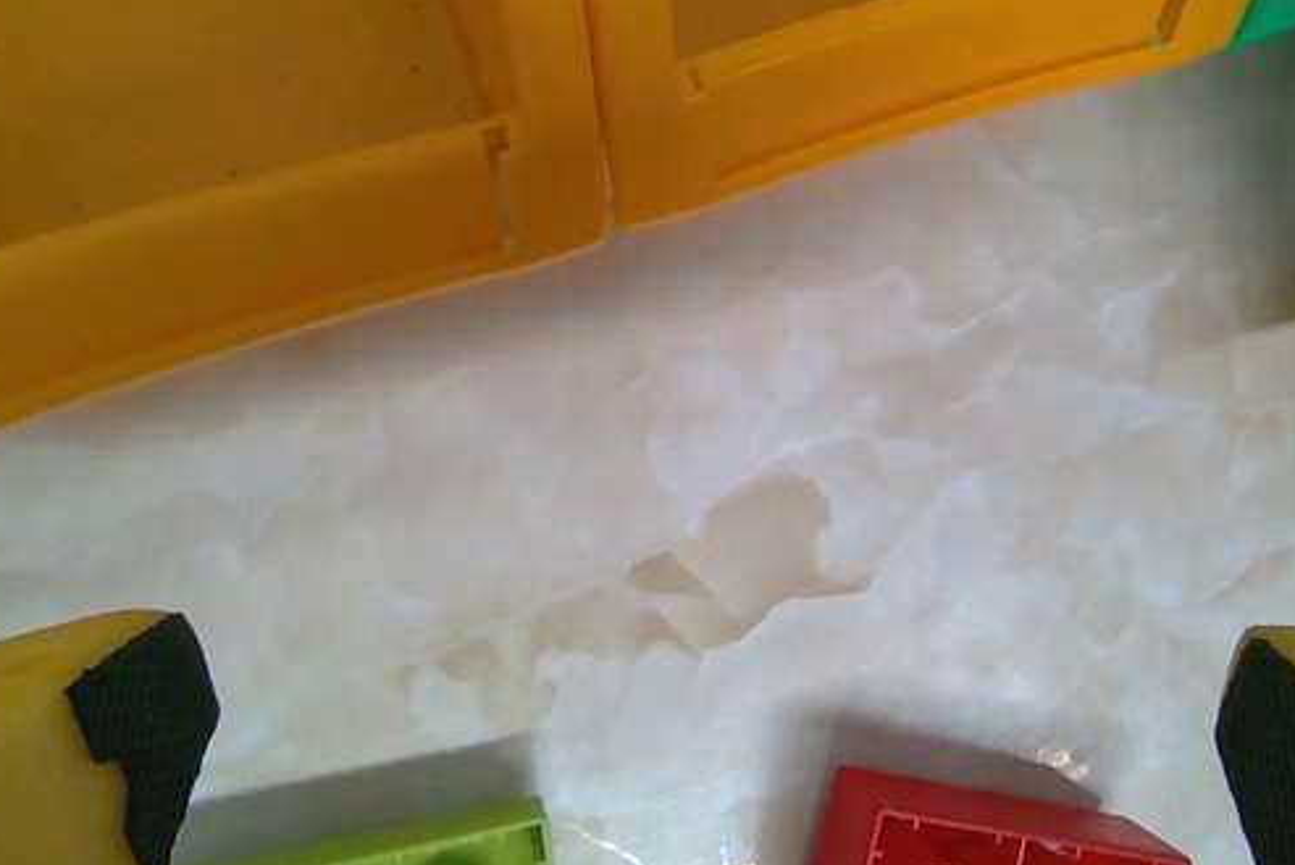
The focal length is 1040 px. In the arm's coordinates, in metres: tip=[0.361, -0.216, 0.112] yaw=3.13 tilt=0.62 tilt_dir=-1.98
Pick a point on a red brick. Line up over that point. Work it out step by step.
Red brick: at (996, 853)
Where the gripper would land: (564, 541)
Error right in the picture ≈ 0.076 m
Error up in the picture ≈ -0.054 m
Picture right, in the arm's axes = (cos(yaw), sin(yaw)) = (cos(3.13), sin(3.13)) = (-1.000, 0.012)
Picture up, in the arm's axes = (-sin(yaw), cos(yaw)) = (-0.012, -1.000)
Move = error right × picture right + error up × picture up = 0.076 × (-1.000, 0.012) + (-0.054) × (-0.012, -1.000) = (-0.075, 0.055) m
Goal = tip + move = (0.361, -0.216) + (-0.075, 0.055) = (0.286, -0.161) m
Distance to move = √((-0.075)² + 0.055²) = 0.093 m
Lined up to begin with (within 0.02 m)? 0.093 ≥ 0.02, so no
